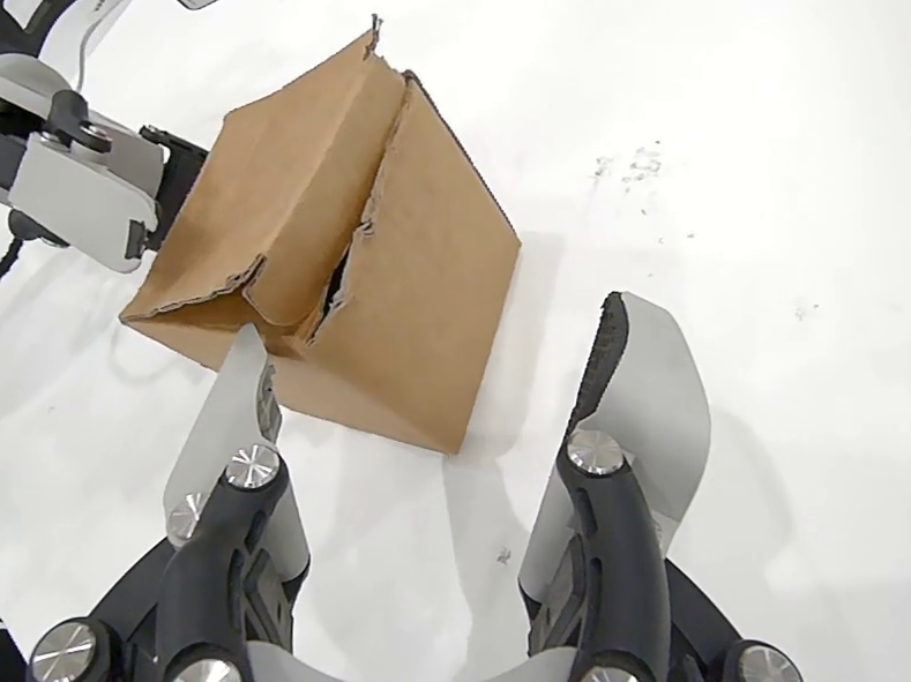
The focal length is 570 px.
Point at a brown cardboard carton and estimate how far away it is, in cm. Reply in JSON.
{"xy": [340, 224], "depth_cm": 13.4}
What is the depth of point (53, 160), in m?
0.150
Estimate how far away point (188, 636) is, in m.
0.064
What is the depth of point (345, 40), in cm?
34.0
